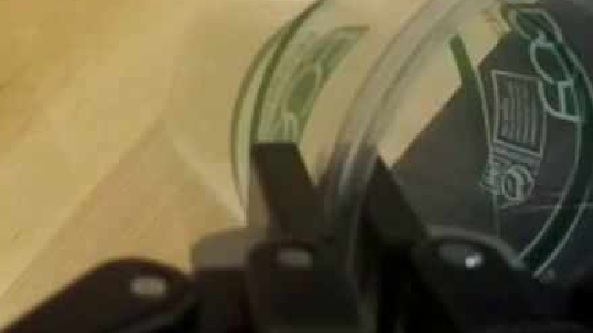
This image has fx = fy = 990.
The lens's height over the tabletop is 37.6 cm.
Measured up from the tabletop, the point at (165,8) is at 0.0 cm.
